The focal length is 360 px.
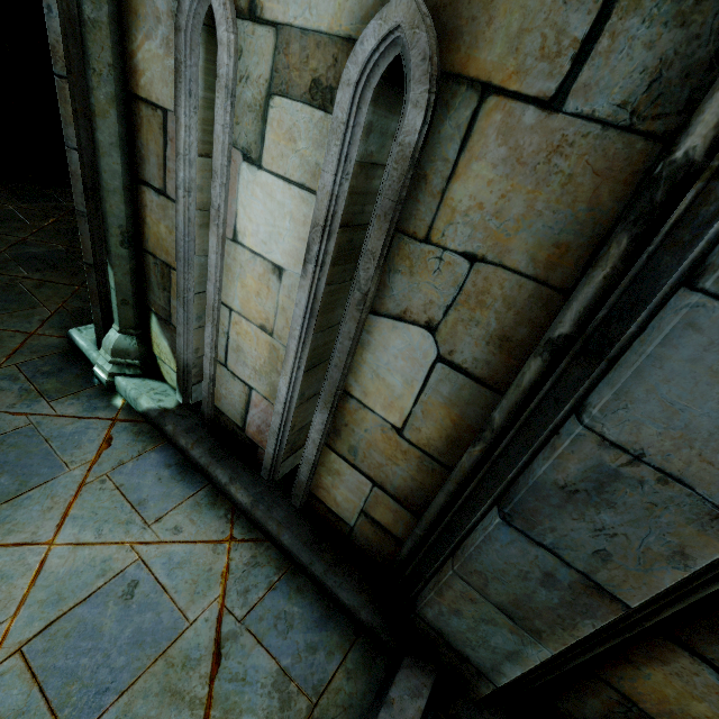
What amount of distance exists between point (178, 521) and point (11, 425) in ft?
4.54

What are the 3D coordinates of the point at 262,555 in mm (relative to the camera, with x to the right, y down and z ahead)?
(-607, 1225, 2246)

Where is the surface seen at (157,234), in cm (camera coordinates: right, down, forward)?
(-130, -81, 232)

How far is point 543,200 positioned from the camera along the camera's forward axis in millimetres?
1102

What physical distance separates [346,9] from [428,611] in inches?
99.5

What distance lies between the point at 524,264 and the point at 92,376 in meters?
3.33

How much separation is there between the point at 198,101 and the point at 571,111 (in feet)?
5.45

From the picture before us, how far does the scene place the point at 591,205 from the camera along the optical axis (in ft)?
3.41

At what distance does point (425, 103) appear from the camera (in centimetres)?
115

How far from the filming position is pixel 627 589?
3.82 ft

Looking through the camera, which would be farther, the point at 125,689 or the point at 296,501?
the point at 296,501

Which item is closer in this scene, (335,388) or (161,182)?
(335,388)

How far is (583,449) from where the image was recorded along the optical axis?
109 centimetres

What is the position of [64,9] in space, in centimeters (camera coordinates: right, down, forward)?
(-152, -180, 185)

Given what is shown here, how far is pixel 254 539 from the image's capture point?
7.57 feet

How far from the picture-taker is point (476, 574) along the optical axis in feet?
4.95

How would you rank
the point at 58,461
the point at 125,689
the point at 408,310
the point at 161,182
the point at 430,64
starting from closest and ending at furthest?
1. the point at 430,64
2. the point at 408,310
3. the point at 125,689
4. the point at 161,182
5. the point at 58,461

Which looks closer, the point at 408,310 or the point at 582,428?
the point at 582,428

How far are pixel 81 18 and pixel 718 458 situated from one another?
3153 millimetres

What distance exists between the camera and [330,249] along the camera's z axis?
1.61 metres

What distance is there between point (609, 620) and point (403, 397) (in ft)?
3.49

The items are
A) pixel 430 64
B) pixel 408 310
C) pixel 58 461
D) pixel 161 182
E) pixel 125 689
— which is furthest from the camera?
pixel 58 461

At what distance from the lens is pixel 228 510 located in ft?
7.91
